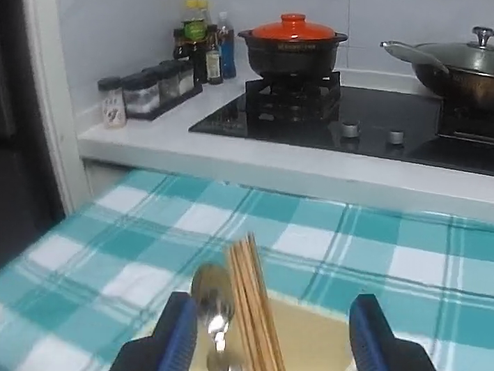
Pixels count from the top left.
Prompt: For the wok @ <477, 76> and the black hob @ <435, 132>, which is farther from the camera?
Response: black hob

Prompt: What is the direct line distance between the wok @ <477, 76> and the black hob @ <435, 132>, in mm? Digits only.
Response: 176

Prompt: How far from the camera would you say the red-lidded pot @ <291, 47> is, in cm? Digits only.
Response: 86.1

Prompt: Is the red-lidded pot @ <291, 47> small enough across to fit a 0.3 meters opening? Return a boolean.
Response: True

